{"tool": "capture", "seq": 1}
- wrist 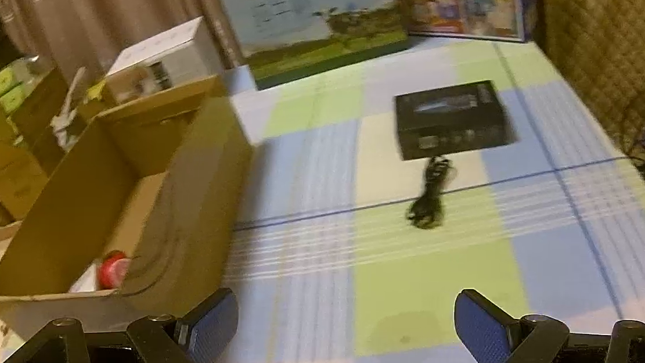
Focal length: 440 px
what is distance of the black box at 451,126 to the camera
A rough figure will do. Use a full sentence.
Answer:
The black box at 451,126 appears at a camera distance of 0.47 meters.
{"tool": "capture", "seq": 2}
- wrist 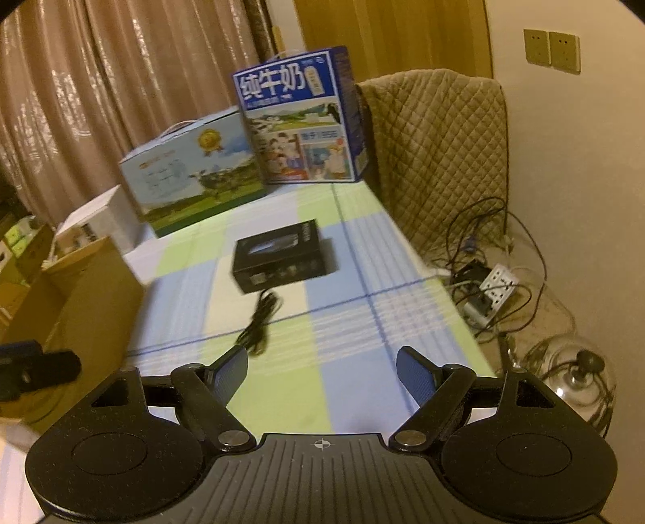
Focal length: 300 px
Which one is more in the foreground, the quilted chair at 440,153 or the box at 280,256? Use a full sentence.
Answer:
Between the box at 280,256 and the quilted chair at 440,153, the nearer to the camera turns out to be the box.
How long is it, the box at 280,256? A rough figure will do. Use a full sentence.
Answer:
Tip to tip, the box at 280,256 measures about 0.13 meters.
